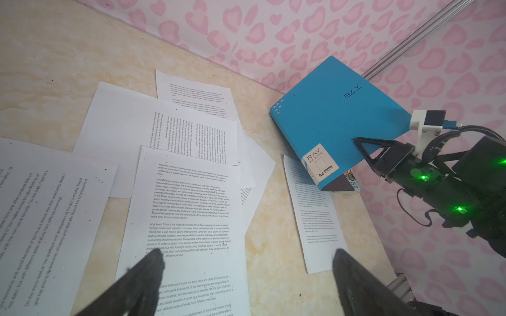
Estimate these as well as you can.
Input: Identify the one nearer the gripper fingertips: the sheet at 55,184 or the paper there at 185,216.
Output: The paper there.
